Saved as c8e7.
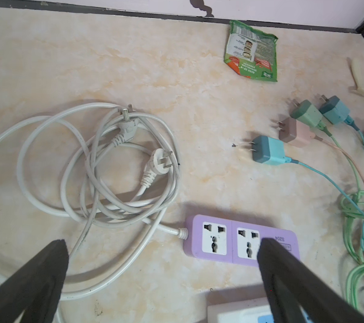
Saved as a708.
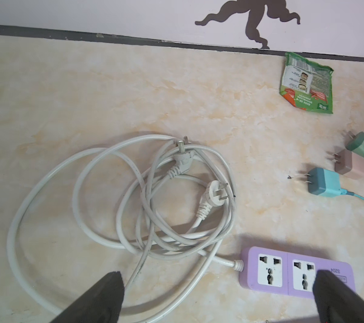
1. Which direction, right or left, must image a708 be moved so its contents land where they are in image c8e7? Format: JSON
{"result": "left"}
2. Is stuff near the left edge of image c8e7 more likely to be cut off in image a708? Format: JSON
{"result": "no"}
